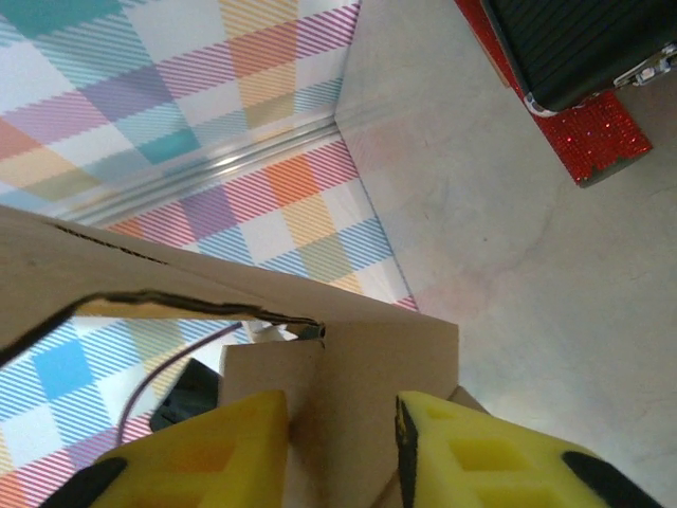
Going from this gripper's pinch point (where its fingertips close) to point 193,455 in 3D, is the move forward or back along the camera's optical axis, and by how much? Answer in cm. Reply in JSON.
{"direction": "back", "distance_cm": 2.1}

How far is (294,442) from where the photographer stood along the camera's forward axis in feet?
0.326

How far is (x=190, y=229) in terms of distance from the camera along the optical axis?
2.638 ft

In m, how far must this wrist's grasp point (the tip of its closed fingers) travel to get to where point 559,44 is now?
0.179

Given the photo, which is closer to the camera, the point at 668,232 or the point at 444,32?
the point at 668,232

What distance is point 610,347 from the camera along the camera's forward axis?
318 mm

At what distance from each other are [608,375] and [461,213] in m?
0.210

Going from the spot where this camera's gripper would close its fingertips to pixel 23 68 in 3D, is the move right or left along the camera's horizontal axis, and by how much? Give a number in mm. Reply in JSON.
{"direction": "left", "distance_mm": 301}

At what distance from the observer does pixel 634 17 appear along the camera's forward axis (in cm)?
14.6

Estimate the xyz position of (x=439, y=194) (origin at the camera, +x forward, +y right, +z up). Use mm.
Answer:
(498, 127, 73)

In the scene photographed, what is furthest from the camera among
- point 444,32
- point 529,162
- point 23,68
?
point 23,68

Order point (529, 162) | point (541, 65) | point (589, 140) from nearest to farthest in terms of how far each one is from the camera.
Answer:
point (541, 65) < point (589, 140) < point (529, 162)

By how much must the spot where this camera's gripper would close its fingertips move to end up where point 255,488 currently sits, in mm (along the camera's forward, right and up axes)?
(-30, -13, -1)

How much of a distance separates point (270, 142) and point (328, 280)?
29.4cm

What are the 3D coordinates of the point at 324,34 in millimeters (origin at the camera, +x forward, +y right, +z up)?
(545, -12, 292)

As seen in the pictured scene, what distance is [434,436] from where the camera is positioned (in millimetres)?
69

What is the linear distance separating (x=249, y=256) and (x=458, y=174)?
0.486 m

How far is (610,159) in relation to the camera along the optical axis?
0.217 meters

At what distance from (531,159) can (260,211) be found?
584 mm

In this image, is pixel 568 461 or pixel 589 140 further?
pixel 589 140

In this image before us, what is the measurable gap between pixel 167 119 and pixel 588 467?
2.104ft

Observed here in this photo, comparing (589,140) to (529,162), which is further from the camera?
(529,162)

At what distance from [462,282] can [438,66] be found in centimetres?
26.5

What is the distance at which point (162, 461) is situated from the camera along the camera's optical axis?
0.064 metres

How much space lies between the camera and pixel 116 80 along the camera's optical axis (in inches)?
18.47

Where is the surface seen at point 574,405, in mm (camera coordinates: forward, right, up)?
(397, 233, -145)

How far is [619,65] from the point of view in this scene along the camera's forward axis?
0.163 m
